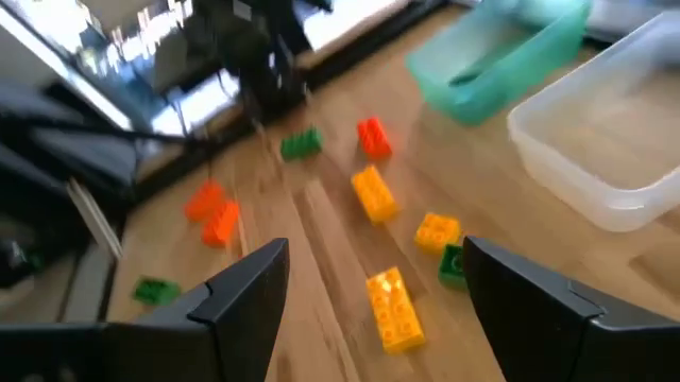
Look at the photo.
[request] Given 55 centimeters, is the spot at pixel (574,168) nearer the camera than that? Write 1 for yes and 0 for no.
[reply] 1
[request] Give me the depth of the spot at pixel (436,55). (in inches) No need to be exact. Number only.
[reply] 19
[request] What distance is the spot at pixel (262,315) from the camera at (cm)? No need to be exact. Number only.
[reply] 8
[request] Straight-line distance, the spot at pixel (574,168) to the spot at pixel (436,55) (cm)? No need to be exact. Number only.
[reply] 29
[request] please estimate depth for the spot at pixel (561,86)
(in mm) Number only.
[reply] 315
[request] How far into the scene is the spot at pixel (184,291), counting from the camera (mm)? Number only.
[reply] 449
